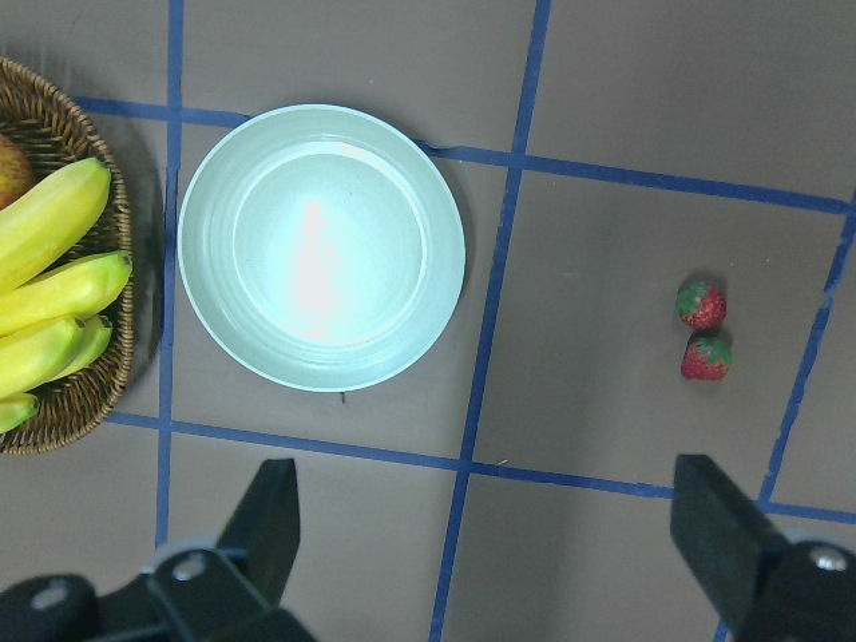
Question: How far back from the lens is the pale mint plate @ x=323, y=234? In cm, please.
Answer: about 44.1 cm

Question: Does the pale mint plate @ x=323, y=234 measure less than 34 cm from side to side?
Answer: yes

